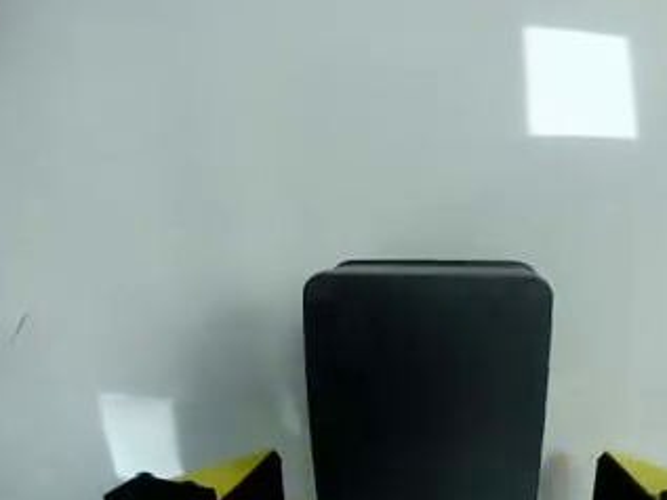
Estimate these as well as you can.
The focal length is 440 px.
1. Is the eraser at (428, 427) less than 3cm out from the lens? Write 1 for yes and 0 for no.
0
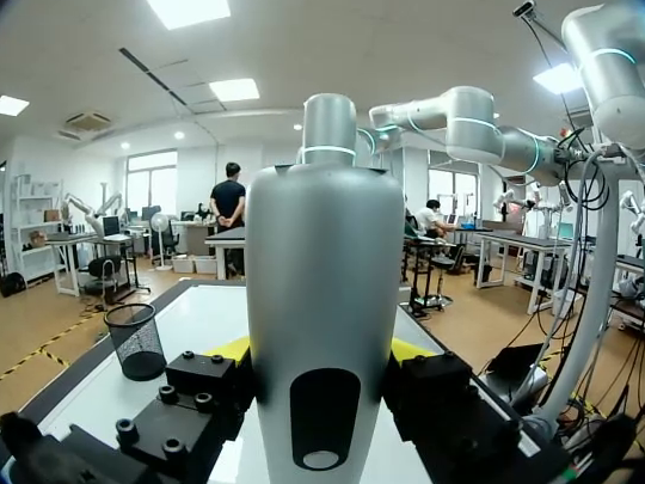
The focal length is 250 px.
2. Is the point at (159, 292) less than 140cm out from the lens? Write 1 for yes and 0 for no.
0
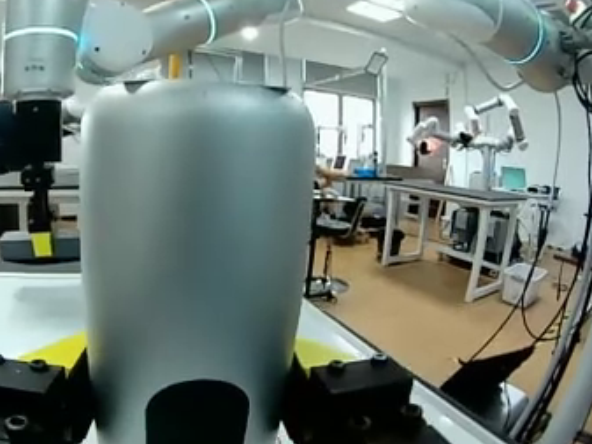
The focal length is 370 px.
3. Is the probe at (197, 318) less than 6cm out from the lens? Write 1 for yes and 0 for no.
0
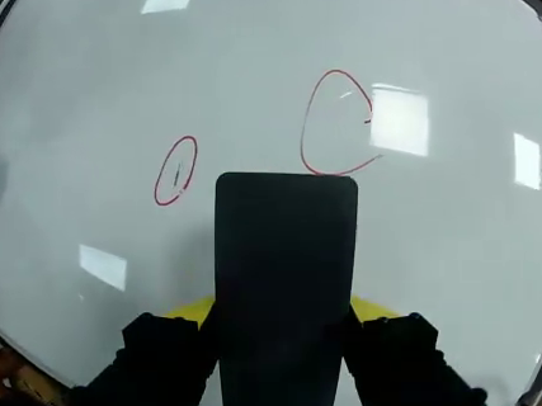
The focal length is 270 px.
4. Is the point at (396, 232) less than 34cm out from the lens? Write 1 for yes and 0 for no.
1
